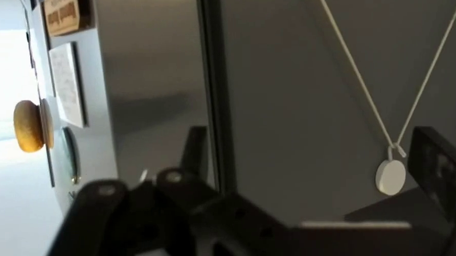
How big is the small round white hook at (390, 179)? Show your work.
Physical span ≈ 3.3 cm
Opposite edges: (390, 160), (390, 195)
Span in the image = 195 − 160 = 35 px
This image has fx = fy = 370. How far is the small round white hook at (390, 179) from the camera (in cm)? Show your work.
Distance = focal length × physical span ÷ span in the image = 370 × 3.3 ÷ 35 = 34.9 cm
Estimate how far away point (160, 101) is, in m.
0.23
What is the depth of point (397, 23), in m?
0.34
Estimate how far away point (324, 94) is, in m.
0.31
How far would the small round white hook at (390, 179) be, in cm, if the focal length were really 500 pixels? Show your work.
Distance = focal length × physical span ÷ span in the image = 500 × 3.3 ÷ 35 = 47.1 cm
